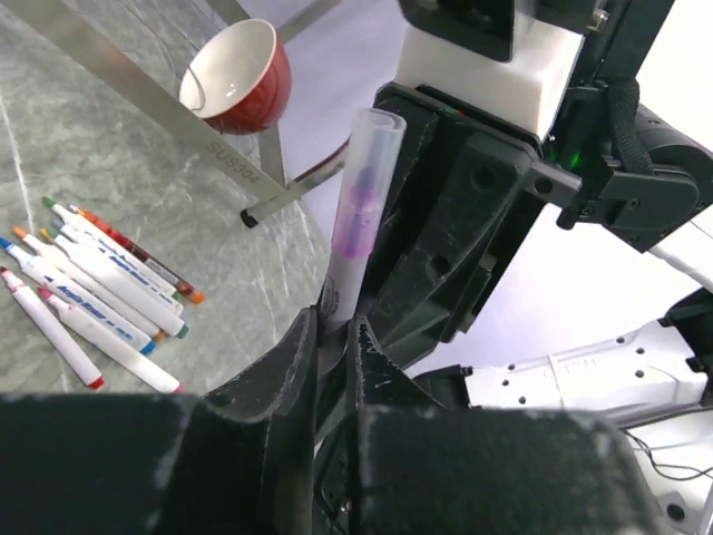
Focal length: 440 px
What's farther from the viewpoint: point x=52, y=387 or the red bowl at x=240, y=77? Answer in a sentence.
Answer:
The red bowl at x=240, y=77 is further.
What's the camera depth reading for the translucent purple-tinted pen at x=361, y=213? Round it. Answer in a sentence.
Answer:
The camera is 12 cm from the translucent purple-tinted pen at x=361, y=213.
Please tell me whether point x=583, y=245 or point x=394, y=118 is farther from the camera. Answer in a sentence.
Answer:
Point x=583, y=245, it's more distant.
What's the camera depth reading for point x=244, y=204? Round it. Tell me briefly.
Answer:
Roughly 51 cm.
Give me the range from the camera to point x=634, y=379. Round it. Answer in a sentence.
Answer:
The camera is 37 cm from point x=634, y=379.
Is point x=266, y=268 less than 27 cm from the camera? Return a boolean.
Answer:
false
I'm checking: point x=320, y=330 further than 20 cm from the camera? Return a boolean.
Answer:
false
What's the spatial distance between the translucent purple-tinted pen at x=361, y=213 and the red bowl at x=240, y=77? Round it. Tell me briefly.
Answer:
Around 39 cm, point to point.
